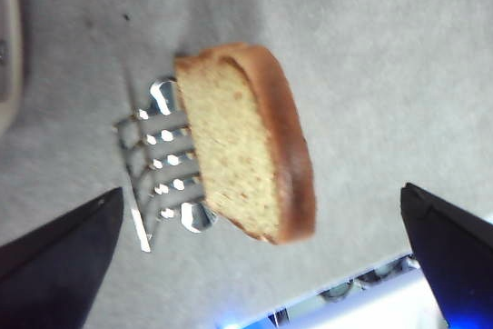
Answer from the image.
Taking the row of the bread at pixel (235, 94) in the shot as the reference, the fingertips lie below it.
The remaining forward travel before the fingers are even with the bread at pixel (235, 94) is 80 mm.
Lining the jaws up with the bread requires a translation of 14 mm to the left and 10 mm up.
